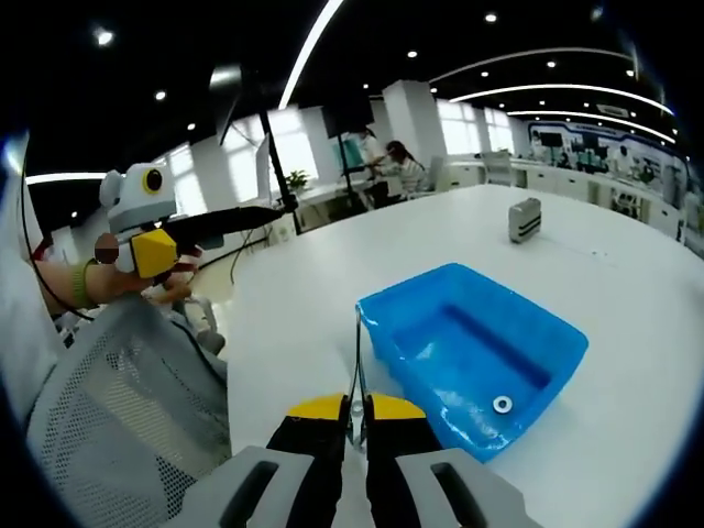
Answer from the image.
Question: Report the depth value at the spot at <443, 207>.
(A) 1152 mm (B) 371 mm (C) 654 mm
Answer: (C)

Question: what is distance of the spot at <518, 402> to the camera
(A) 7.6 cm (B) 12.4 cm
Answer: (B)

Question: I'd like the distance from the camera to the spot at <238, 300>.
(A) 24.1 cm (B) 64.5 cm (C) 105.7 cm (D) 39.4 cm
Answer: (D)

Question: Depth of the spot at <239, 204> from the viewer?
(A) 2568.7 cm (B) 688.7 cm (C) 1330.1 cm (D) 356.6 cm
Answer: (D)

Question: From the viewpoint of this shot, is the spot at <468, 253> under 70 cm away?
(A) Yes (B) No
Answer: (A)

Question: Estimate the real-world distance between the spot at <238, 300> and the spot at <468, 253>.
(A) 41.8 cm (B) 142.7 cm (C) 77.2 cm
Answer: (A)

